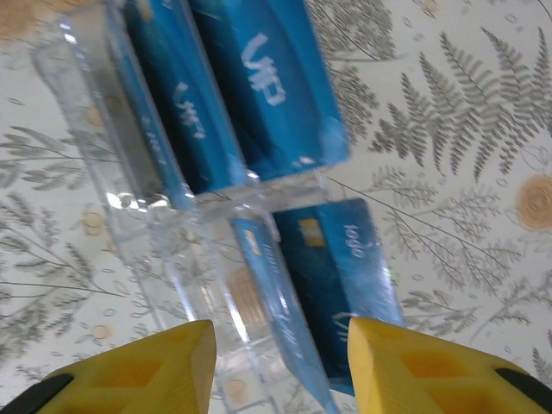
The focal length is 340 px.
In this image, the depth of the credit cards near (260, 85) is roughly 11.1 cm.
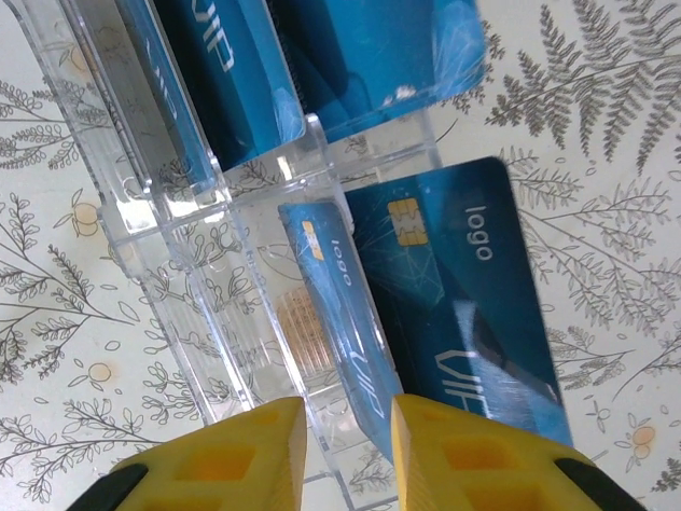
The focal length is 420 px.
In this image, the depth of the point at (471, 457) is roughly 7.2 cm.
